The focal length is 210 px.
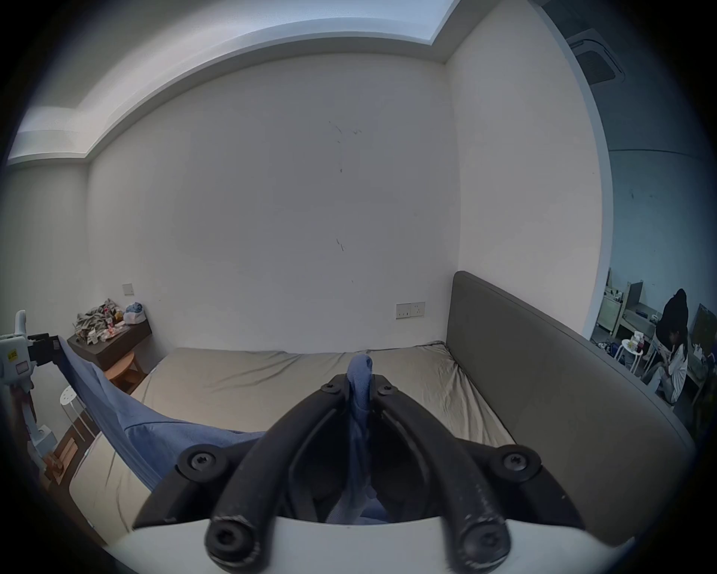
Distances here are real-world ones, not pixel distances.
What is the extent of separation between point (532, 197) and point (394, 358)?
1.07m

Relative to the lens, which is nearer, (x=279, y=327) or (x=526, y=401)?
(x=526, y=401)

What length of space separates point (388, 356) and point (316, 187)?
41.03 inches

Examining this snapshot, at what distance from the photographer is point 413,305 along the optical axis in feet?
4.09

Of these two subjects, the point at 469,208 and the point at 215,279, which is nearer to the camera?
the point at 469,208

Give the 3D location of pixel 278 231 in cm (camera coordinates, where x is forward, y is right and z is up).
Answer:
(107.6, -43.2, 30.5)

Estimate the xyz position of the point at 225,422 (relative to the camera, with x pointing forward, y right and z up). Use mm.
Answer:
(712, -603, -610)

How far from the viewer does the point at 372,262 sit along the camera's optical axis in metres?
1.16

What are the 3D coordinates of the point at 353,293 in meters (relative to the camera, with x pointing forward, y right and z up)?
(1.203, -0.026, -0.037)

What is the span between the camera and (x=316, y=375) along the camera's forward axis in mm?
1075

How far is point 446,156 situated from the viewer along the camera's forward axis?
3.309 feet

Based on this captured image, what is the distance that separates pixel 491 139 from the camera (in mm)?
683

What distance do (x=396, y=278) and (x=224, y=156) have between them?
1.25 m

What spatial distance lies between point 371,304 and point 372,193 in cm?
62.1

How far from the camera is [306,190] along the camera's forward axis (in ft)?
3.37

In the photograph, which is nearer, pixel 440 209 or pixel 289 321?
pixel 440 209

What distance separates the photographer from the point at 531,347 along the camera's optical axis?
542mm

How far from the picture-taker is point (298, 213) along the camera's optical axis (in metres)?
1.06

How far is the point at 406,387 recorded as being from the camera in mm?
966

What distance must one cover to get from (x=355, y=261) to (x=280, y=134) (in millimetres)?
841

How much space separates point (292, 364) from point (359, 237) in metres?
0.82
